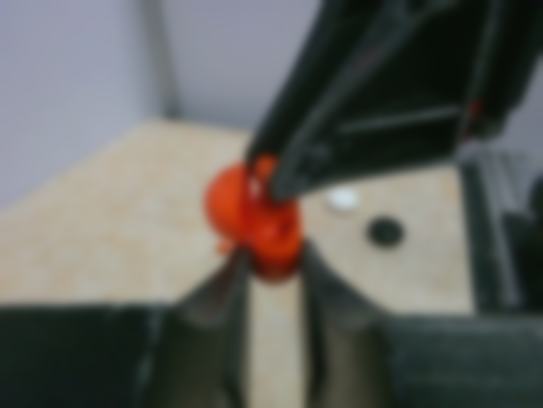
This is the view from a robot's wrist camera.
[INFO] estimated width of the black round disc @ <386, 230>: 48 millimeters
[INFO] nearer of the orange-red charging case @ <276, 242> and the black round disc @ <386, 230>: the orange-red charging case
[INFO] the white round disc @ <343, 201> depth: 514 millimeters
